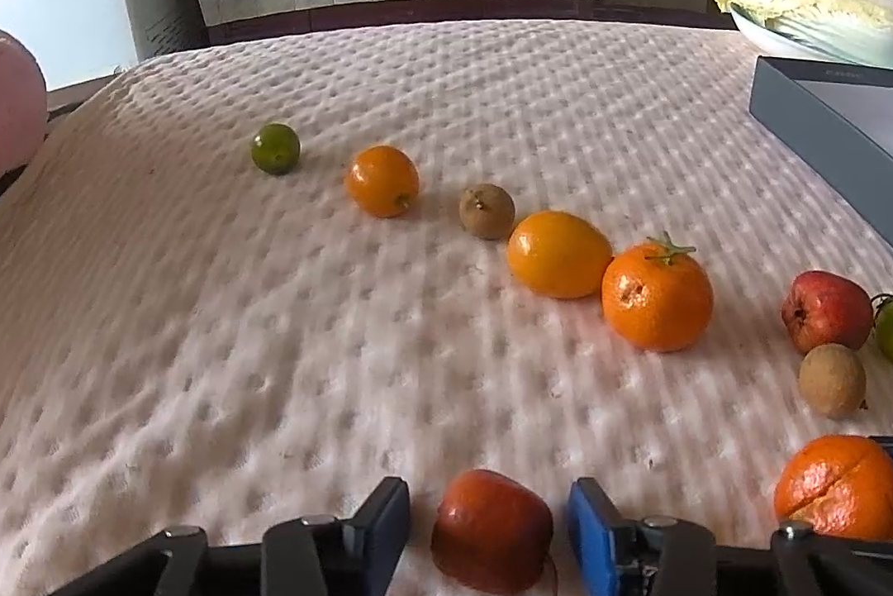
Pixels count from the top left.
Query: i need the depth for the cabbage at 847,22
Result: 41 cm.
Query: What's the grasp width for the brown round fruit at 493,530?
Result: 3 cm.
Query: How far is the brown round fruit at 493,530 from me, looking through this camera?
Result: 14 cm.
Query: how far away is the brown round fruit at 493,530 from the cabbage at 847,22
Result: 53 cm.
